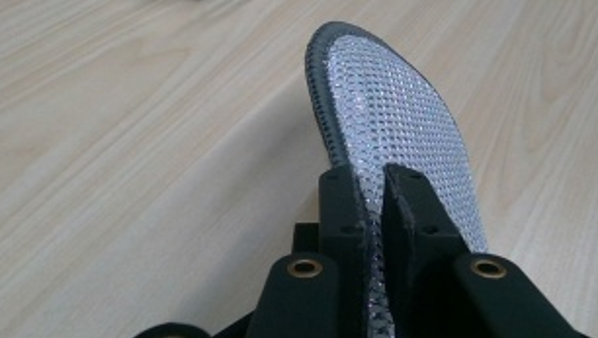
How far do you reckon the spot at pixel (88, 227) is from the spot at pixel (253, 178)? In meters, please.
0.063 meters
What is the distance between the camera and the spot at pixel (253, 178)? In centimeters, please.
17.8 centimeters
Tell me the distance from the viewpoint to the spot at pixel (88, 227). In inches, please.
6.3 inches
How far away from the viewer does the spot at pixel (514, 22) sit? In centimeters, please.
26.5 centimeters
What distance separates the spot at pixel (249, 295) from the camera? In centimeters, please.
15.1 centimeters
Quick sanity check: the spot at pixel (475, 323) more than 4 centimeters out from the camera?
yes
